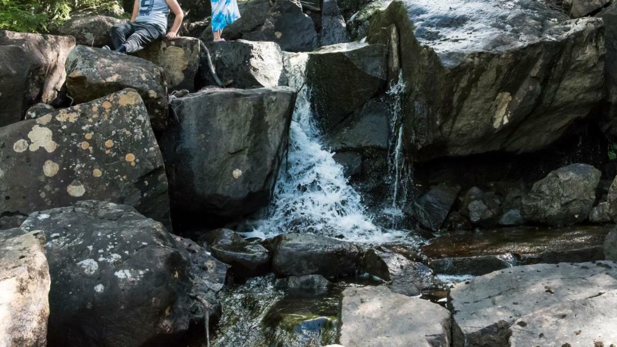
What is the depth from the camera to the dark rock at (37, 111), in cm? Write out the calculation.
Opposite edges: (24, 118), (53, 106)
Real span across the line of sight ≈ 31.5 cm
Span in pixels = √((53 - 24)² + (118 - 106)²) = 31 px
Focal length ≈ 530 px
Depth = focal length · real span / span in pixels = 530 · 31.5 / 31 = 538.5 cm
